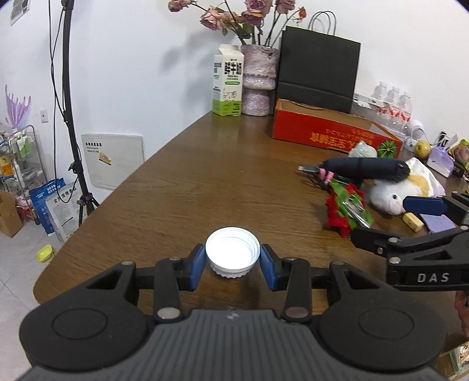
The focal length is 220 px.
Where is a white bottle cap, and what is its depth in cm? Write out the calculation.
Position in the image: (232, 251)
Opposite edges: (232, 226), (232, 278)
Size in the image = 278 - 226 = 52 px
Physical size ≈ 3.9 cm
Depth = focal length × physical size / size in the image = 220 × 3.9 / 52 = 16.5 cm
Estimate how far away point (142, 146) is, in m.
0.947
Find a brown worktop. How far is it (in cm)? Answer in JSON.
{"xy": [205, 182], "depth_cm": 30.1}
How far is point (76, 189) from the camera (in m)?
1.089
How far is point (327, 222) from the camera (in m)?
0.243
